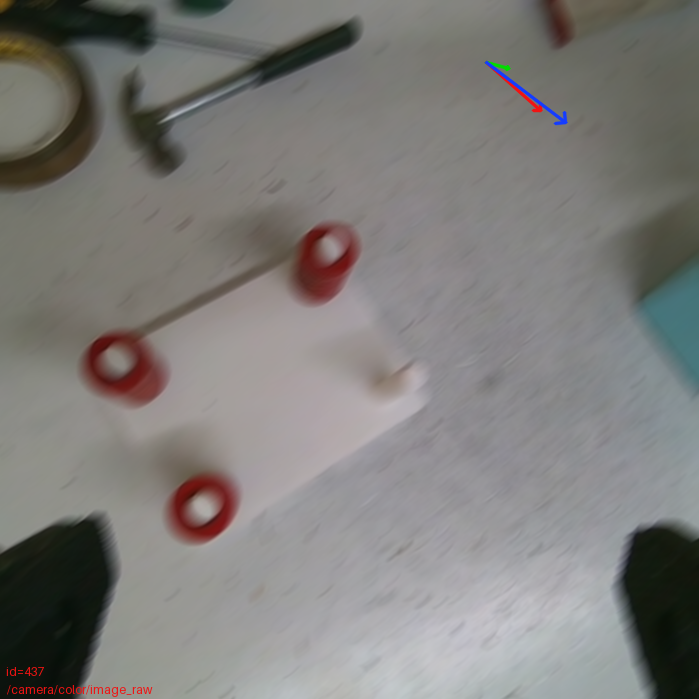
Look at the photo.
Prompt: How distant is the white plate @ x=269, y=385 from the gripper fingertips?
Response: It measures 24.4 centimetres.

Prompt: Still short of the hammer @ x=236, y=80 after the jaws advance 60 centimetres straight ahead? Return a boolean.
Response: False

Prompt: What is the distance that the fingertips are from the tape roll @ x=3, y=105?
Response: It measures 38.8 centimetres.

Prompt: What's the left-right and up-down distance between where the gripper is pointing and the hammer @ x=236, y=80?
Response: 9.2 centimetres to the left and 7.5 centimetres up should do it.

